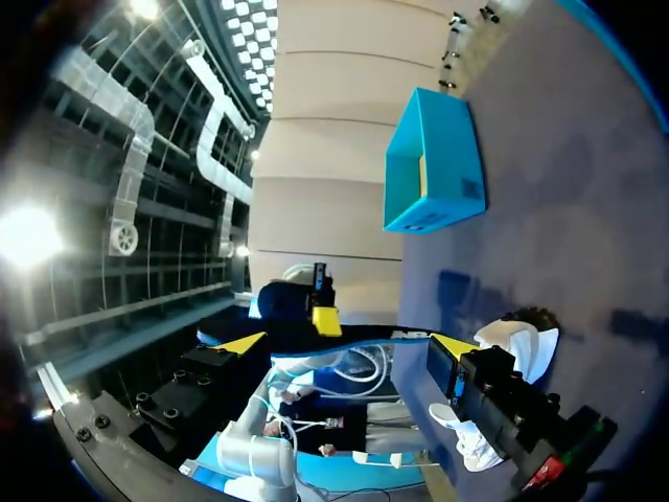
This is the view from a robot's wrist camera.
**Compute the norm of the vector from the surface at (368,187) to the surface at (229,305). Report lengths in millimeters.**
Just about 5443 millimeters.

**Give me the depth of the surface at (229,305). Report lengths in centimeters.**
Estimated at 546.9 centimeters.

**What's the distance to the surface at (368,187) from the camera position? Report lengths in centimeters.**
Roughly 184.2 centimeters from the viewpoint.

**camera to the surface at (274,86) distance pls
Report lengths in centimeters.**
It's about 166.4 centimeters away.

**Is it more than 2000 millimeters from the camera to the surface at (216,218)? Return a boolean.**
true

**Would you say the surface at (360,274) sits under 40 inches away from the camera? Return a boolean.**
false

